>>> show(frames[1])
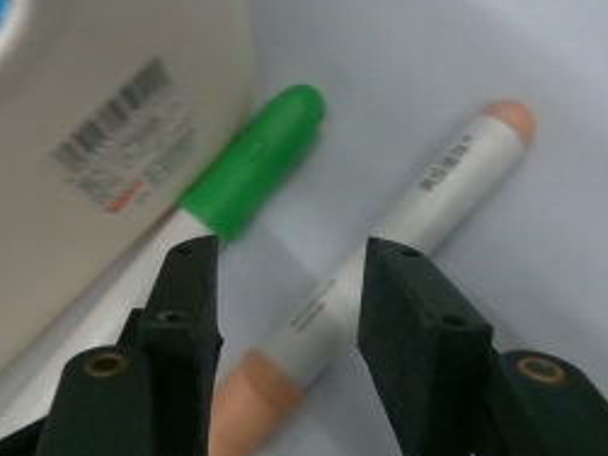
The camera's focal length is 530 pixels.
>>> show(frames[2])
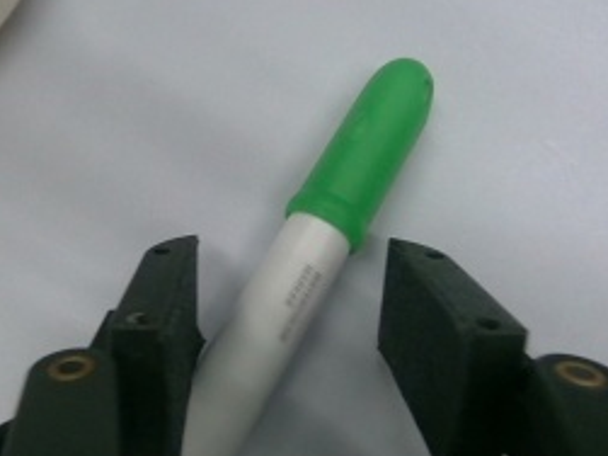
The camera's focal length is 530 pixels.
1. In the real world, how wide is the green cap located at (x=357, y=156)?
about 1.6 cm
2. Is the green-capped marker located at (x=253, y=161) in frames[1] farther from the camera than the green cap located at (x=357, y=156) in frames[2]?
yes
